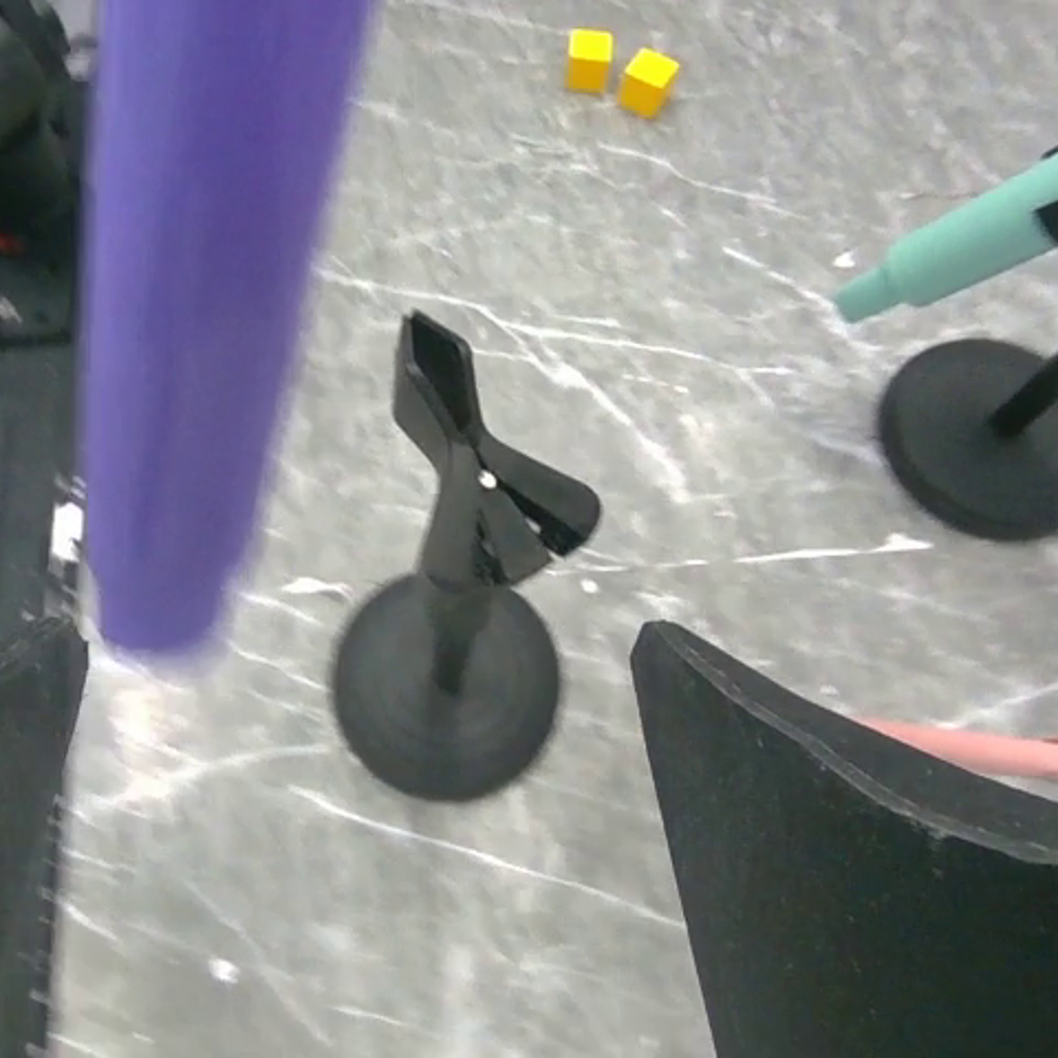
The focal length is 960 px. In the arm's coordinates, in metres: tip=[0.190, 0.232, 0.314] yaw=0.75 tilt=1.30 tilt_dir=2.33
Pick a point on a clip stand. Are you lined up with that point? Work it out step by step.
Clip stand: at (444, 666)
Spot straight below the gripper: (393, 852)
Gap right in the picture ~ 0.023 m
Gap up in the picture ~ 0.074 m
Picture right, in the arm's axes = (cos(yaw), sin(yaw)) = (cos(0.75), sin(0.75)) = (0.732, 0.682)
Picture up, in the arm's axes = (-sin(yaw), cos(yaw)) = (-0.682, 0.732)
Move = gap right * picture right + gap up * picture up = 0.023 * (0.732, 0.682) + 0.074 * (-0.682, 0.732) = (-0.034, 0.070) m
New position = tip + move = (0.190, 0.232) + (-0.034, 0.070) = (0.156, 0.302) m
Length of the move = sqrt((-0.034)**2 + 0.070**2) = 0.078 m
Lined up (within 0.02 m)? 0.078 >= 0.02, so no
